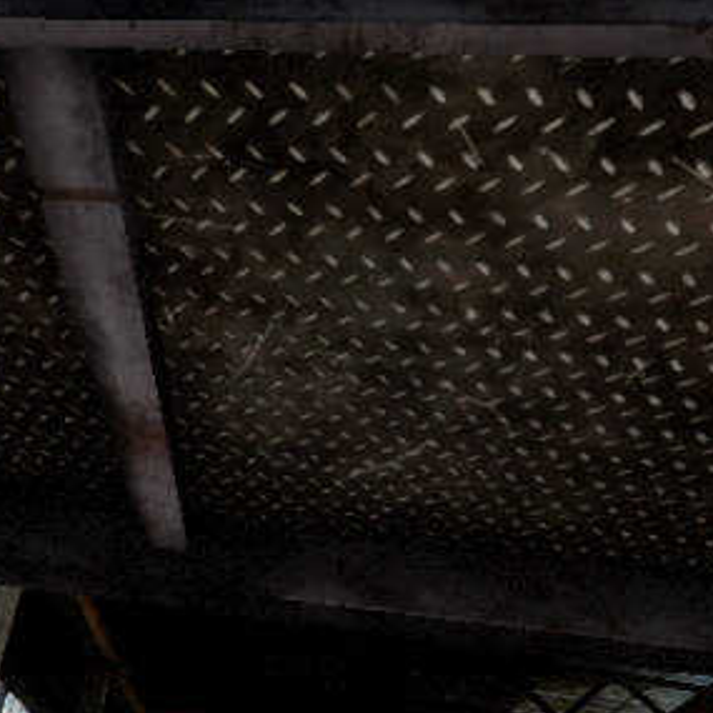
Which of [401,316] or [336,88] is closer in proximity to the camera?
[336,88]

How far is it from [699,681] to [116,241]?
23.8m

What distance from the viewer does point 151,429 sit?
5.90 feet

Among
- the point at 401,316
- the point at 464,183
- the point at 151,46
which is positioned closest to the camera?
the point at 151,46

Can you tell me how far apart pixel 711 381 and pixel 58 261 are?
1250 mm

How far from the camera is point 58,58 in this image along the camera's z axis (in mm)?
965

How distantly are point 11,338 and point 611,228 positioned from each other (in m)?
1.20

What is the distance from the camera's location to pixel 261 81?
1.11 meters

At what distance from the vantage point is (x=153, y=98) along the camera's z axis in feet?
3.70

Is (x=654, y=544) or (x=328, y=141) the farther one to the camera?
(x=654, y=544)

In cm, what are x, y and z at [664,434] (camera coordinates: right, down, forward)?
(61, 14, 190)

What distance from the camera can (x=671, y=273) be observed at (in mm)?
1465

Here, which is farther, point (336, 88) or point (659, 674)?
point (659, 674)

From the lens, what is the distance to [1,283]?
1.51 metres

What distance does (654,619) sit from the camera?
8.02ft

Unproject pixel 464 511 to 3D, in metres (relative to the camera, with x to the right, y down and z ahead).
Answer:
(0.25, 0.37, 2.27)

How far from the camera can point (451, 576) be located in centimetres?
244

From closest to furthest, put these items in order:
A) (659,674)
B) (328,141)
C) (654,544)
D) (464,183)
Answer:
(328,141) < (464,183) < (654,544) < (659,674)

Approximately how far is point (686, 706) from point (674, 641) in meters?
18.6

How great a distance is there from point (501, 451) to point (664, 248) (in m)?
0.72

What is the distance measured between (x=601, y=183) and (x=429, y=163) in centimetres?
26

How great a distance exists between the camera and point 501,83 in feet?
3.70

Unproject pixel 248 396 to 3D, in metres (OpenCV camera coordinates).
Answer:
(-0.25, 0.08, 1.84)
